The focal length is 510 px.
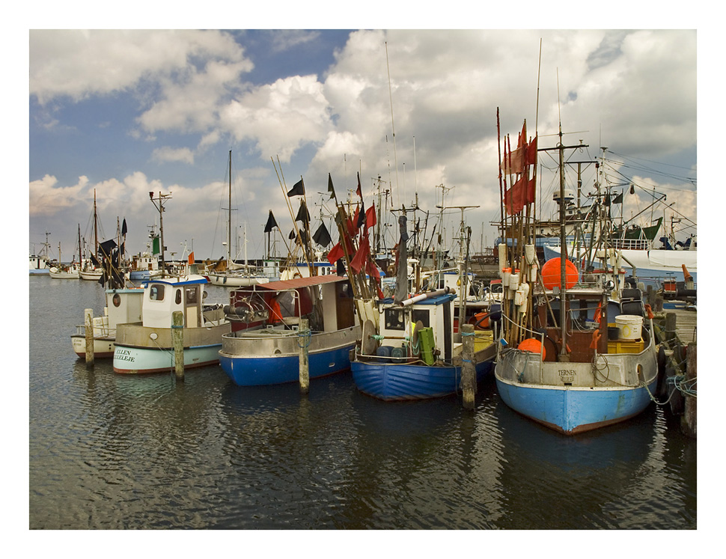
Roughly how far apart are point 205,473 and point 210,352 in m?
10.0

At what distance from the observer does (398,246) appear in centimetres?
1806

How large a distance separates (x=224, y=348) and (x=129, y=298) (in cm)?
658

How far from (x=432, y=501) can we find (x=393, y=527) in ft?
3.45

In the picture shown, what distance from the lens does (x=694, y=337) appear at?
13820 millimetres

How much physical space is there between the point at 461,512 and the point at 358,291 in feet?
30.6

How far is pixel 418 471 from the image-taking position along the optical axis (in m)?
10.6

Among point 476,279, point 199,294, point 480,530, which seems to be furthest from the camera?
point 476,279

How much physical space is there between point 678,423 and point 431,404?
6290 millimetres

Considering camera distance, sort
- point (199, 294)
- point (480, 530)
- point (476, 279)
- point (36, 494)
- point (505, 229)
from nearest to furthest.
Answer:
point (480, 530), point (36, 494), point (505, 229), point (199, 294), point (476, 279)

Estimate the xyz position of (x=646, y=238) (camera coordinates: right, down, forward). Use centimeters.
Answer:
(1978, -287, 3541)

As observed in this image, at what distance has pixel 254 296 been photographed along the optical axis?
64.7 feet

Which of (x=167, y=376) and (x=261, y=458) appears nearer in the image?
(x=261, y=458)

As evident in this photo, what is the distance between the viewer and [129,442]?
40.6 feet

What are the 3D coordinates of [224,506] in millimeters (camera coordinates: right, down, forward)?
(-2513, 4105, 9180)

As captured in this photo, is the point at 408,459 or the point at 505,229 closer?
the point at 408,459

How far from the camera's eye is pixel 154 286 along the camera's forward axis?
19.5m

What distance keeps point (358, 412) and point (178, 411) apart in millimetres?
5283

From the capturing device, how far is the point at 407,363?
15.2 m

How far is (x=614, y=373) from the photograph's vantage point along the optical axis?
12.0 meters

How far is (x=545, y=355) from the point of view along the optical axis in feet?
43.3

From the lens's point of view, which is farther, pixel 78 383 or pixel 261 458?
pixel 78 383

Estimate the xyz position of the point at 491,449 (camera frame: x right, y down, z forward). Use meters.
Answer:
(2.93, 3.88, 11.59)
